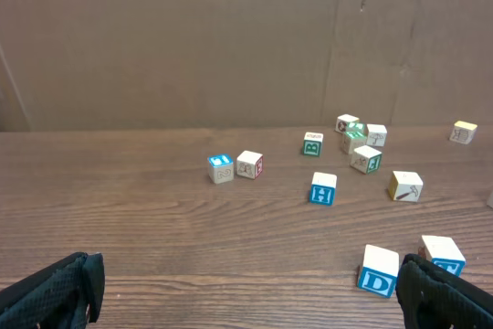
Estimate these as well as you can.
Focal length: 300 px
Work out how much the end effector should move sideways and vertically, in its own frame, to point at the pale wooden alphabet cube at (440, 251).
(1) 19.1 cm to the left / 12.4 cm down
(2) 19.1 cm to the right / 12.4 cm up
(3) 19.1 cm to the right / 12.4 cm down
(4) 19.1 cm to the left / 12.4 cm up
(3) 19.1 cm to the right / 12.4 cm down
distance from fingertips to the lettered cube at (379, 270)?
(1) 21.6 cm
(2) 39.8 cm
(1) 21.6 cm
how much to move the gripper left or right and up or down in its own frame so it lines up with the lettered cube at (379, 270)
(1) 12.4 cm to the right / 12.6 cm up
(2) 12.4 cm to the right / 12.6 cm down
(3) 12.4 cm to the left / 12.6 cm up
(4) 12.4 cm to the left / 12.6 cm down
(2) 12.4 cm to the right / 12.6 cm down
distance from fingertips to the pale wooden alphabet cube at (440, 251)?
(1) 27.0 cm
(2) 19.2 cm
(1) 27.0 cm
